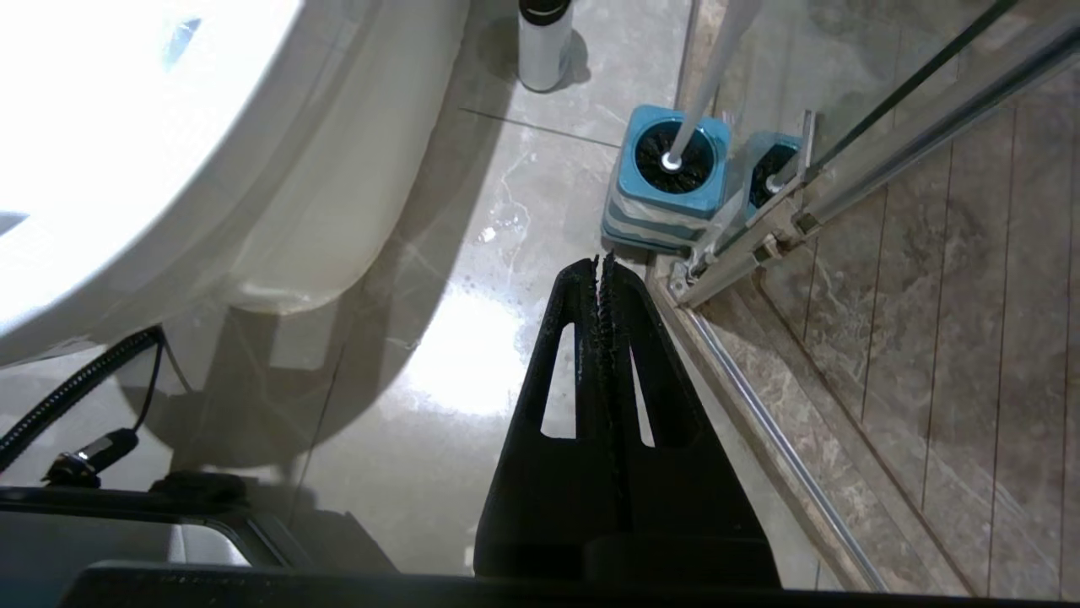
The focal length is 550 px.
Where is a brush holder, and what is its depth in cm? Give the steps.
Location: (661, 205)
Edges: (614, 169), (723, 192)
Size in pixels = √((723 - 614)² + (192 - 169)²) = 111 px
True size ≈ 10.6 cm
Depth = focal length · true size / size in pixels = 550 · 10.6 / 111 = 52.5 cm
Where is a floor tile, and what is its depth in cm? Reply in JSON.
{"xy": [628, 39], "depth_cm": 75.6}
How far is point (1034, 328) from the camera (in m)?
0.68
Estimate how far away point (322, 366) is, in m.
0.65
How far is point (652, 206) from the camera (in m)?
0.53
